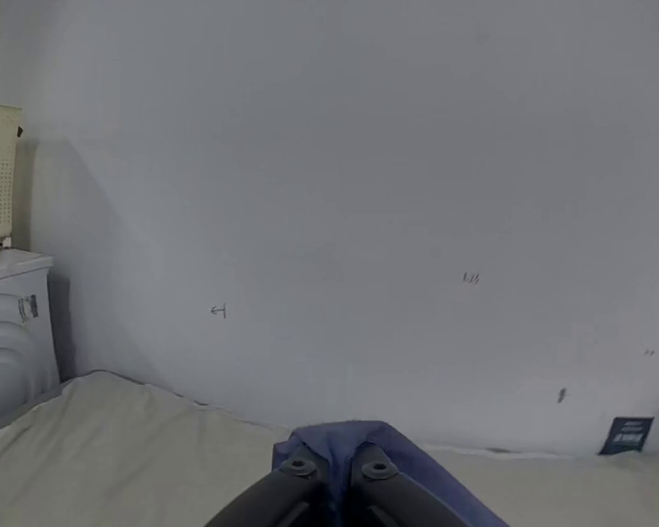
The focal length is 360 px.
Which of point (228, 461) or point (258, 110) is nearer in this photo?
point (228, 461)

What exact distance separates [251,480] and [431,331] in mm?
548

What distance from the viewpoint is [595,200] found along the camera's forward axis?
0.751 m

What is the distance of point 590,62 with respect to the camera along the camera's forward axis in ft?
2.302

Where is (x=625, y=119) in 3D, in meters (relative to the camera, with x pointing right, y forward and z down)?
(0.773, 0.703, -0.397)

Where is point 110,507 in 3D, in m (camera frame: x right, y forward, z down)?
(-0.414, 0.494, 0.443)

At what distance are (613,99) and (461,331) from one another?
0.757 m

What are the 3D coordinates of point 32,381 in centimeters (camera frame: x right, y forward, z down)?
(-95.9, 87.3, 35.9)

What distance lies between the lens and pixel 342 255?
2.913ft

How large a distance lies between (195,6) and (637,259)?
56.90 inches

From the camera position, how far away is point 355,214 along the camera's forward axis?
870 mm

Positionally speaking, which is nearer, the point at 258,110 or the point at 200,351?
the point at 258,110

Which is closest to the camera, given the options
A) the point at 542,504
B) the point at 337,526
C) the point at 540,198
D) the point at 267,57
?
the point at 337,526

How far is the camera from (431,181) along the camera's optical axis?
82.8 centimetres

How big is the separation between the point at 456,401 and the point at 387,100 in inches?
31.00

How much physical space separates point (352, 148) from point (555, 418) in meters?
0.919

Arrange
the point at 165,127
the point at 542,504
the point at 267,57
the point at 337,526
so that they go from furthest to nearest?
the point at 165,127 > the point at 267,57 > the point at 542,504 > the point at 337,526

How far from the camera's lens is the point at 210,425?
2.722 feet

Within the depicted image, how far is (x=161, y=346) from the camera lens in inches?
40.25

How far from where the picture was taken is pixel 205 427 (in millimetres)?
812

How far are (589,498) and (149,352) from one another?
130.1 centimetres

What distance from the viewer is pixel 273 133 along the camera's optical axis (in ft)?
2.898

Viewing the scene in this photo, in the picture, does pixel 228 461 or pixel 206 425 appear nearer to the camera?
pixel 228 461
